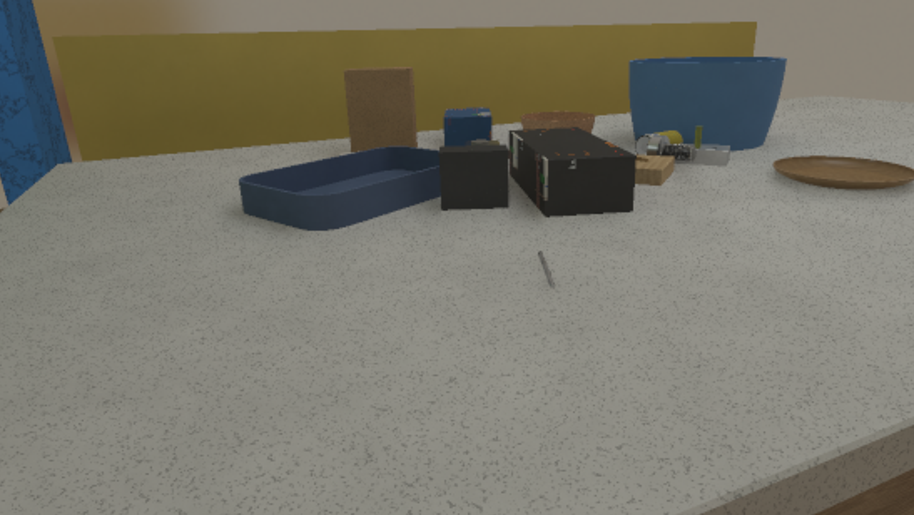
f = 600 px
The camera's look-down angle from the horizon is 20 degrees.
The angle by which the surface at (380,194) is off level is 90 degrees.
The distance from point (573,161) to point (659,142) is 9.8 inches.
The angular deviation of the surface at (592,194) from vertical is 0 degrees.
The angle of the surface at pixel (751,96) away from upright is 6 degrees.
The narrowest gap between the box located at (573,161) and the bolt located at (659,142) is 3.6 inches.
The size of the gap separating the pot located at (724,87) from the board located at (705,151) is 1.9 inches.
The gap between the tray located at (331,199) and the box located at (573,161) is 2.0 inches.
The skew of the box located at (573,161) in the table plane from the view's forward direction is 5 degrees.
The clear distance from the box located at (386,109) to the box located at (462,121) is 1.7 inches.
